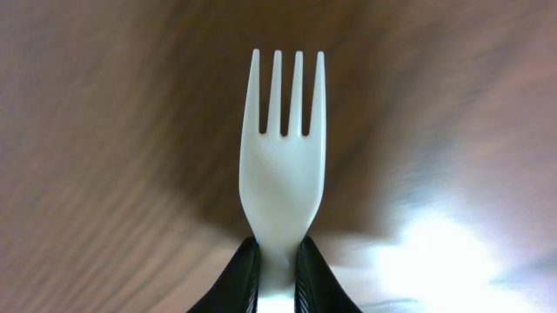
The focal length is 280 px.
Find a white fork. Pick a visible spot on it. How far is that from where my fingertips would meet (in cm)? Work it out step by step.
Where the fingertips would meet: at (275, 258), depth ≈ 9.5 cm
White fork: at (281, 160), depth ≈ 8.6 cm
Forward = object depth - fingertip depth = 8.6 - 9.5 = -0.9 cm
Right of the fingertips ≈ 0.2 cm
Down from the fingertips ≈ -3.3 cm
Distance = sqrt(forward^2 + right^2 + down^2) = sqrt((-0.9)^2 + 0.2^2 + (-3.3)^2) = 3.4 cm
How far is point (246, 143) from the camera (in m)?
0.09
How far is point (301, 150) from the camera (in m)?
0.09
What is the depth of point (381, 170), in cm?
8.5
